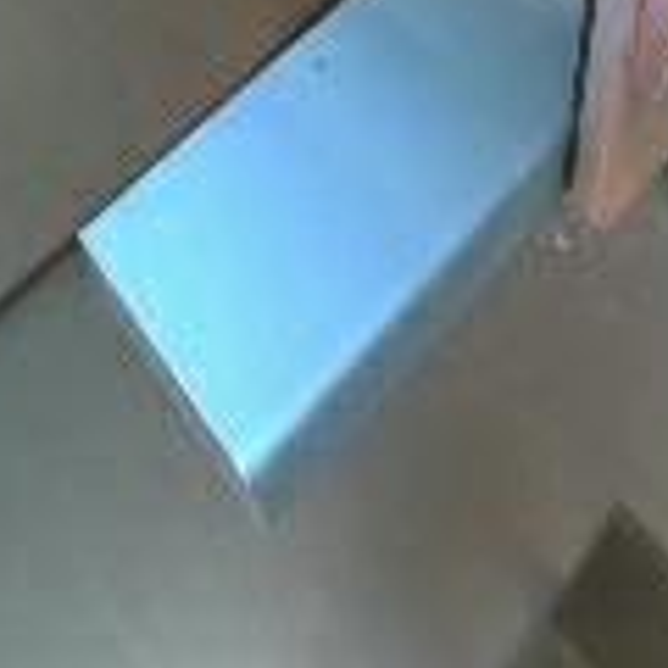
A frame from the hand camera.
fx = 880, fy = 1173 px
- distance the spot at pixel (75,648) and the spot at pixel (64,431)
Give it in mm.
- 59 millimetres.
- What's the z-distance of the spot at pixel (186,8) from the camera (mm)?
- 358 millimetres.
- Measure the straight-line distance from the spot at pixel (654,308) to the spot at pixel (97,97). Give it in mm.
- 228 millimetres.
- dist the spot at pixel (186,8) to the spot at pixel (30,509) (mm)?
- 155 millimetres.
- What distance is the spot at pixel (30,375) from the camera at (mm)?
- 345 millimetres.
- Estimate how far from the lens the spot at pixel (75,648) is. Give it in mm.
- 311 millimetres.
- At what distance from the camera does the spot at pixel (64,431) appear (mm)?
- 337 millimetres.
- How far is the spot at pixel (97,97) from me, looking through this camera (mm)?
- 350 millimetres.
